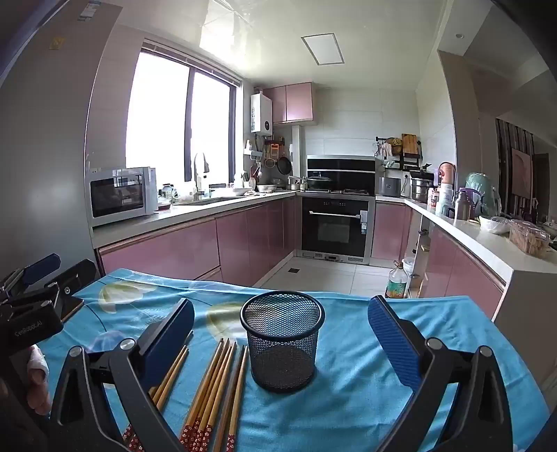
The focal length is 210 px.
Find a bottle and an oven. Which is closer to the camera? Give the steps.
Bottle: at (397, 281), depth: about 151.1 cm
Oven: at (337, 223), depth: about 234.1 cm
Comparison: 151.1 < 234.1
Closer: bottle
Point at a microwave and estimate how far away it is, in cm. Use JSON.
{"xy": [117, 193], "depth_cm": 77.1}
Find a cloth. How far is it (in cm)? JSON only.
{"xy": [354, 397], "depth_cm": 18.8}
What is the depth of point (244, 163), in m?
2.388
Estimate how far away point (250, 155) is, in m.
2.389
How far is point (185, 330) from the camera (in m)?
0.087
